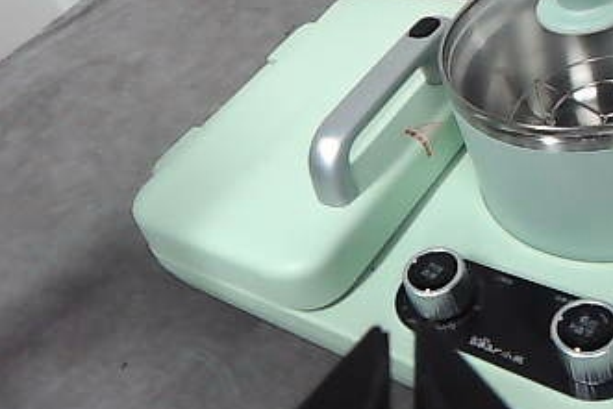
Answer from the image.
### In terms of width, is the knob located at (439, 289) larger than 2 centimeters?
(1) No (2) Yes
2

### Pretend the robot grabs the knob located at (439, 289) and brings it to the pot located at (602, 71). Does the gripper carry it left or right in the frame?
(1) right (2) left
1

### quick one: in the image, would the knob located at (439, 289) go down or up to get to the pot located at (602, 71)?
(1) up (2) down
1

